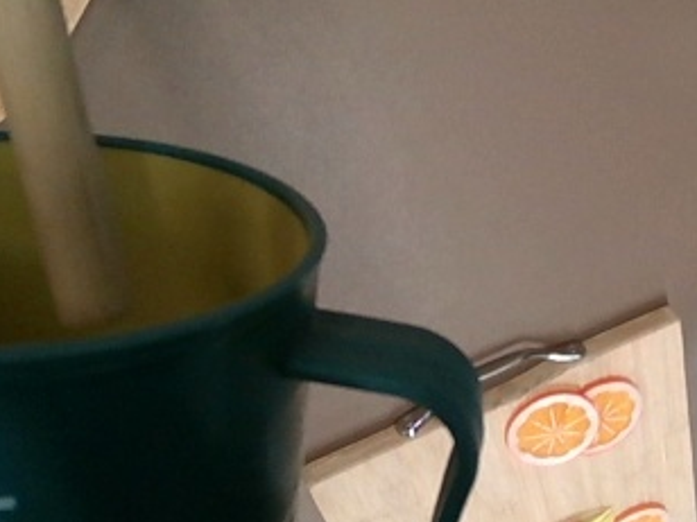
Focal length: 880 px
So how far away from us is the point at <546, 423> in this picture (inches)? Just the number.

19.9

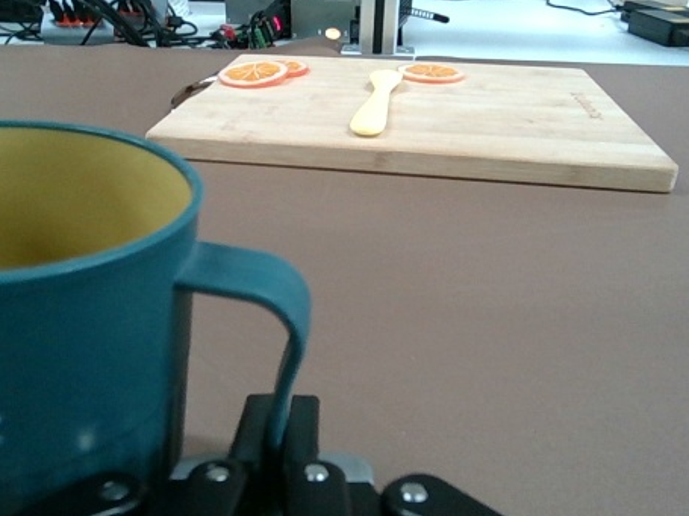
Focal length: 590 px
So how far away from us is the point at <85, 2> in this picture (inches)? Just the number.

27.3

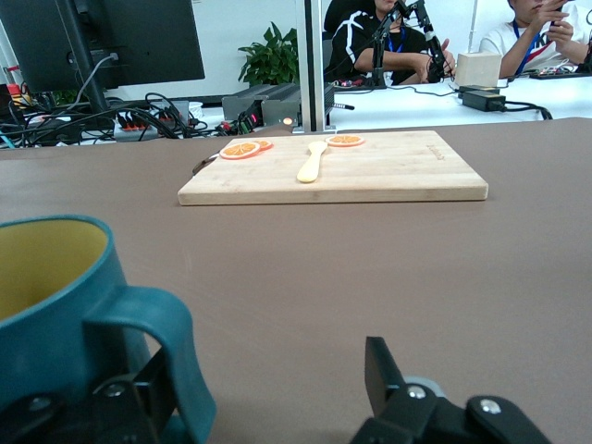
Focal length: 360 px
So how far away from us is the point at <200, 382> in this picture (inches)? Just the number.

5.4

